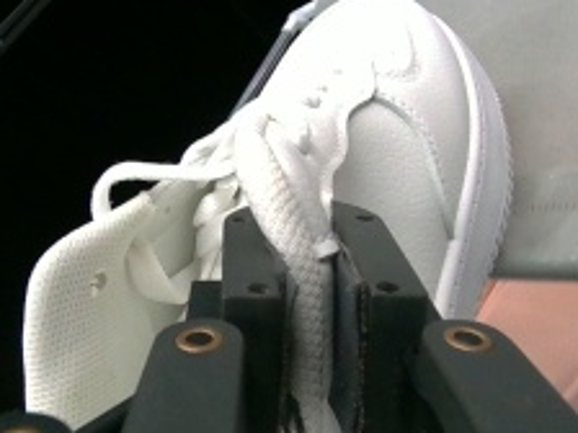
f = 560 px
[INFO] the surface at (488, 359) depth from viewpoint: 2.7 inches
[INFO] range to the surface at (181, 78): 51.8 inches
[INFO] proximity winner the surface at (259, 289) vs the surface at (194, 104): the surface at (259, 289)
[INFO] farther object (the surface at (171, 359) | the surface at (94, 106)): the surface at (94, 106)
